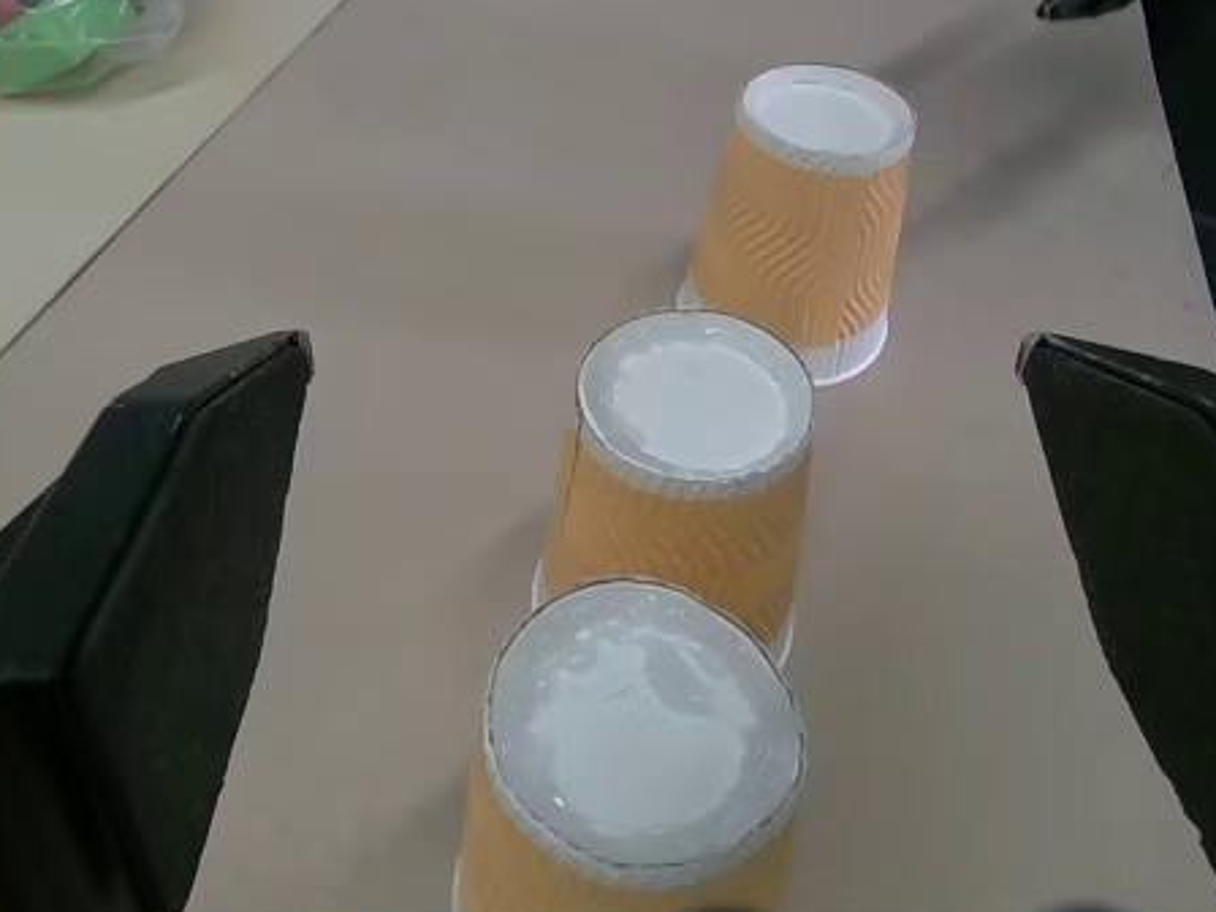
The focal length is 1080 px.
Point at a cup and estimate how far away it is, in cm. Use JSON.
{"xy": [802, 237], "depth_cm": 30.7}
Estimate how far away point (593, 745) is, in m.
0.163
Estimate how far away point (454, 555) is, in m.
0.285
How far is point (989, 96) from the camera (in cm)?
47.3
